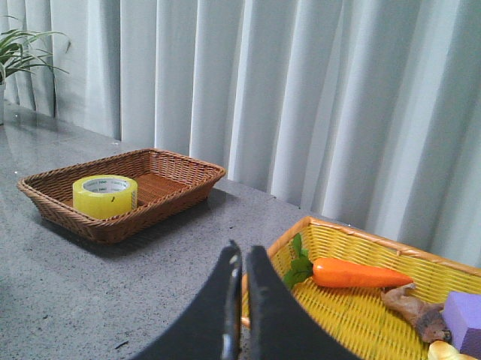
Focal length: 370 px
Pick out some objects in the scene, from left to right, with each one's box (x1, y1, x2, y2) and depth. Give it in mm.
1. green potted plant: [0, 28, 65, 125], 1267 mm
2. brown wicker basket: [17, 148, 225, 244], 840 mm
3. yellow tape roll: [73, 175, 138, 219], 626 mm
4. yellow basket: [242, 217, 481, 360], 485 mm
5. orange carrot: [283, 234, 413, 289], 526 mm
6. brown plush toy: [381, 283, 452, 344], 462 mm
7. purple box: [442, 292, 481, 358], 428 mm

